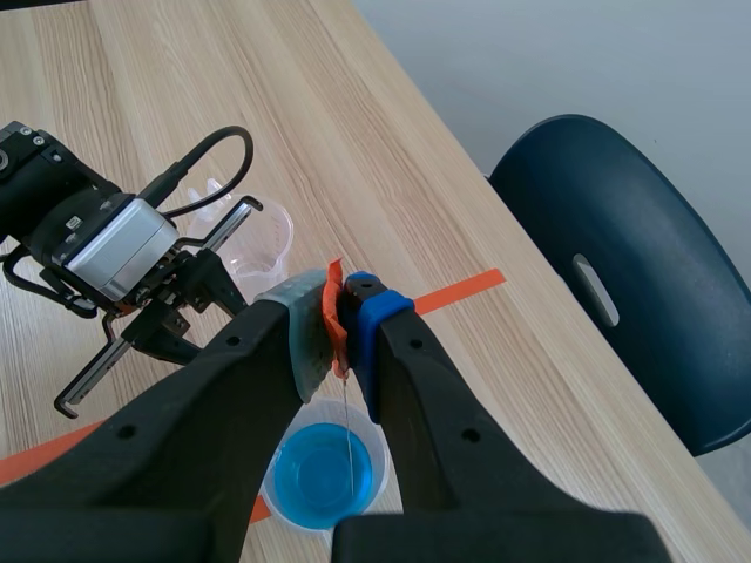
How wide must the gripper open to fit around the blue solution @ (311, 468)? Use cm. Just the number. 8.1
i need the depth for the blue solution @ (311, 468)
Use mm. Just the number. 381
